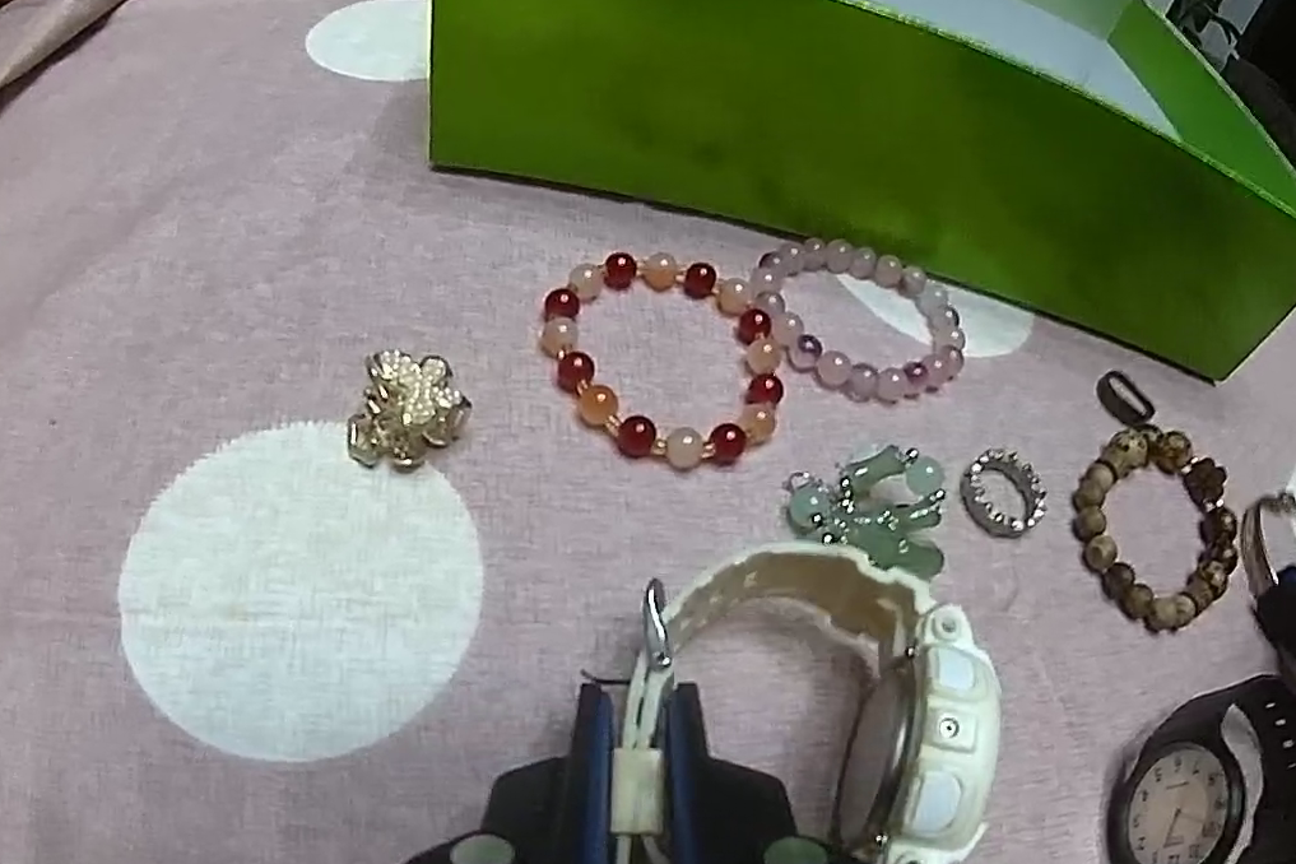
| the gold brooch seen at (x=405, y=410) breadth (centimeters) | 2.2 |
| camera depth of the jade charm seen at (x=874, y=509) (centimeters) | 15.9 |
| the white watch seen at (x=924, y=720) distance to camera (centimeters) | 10.0 |
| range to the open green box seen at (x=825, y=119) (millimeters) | 172 |
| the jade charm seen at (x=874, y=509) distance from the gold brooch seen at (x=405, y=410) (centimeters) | 9.7 |
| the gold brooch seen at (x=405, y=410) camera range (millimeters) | 146 |
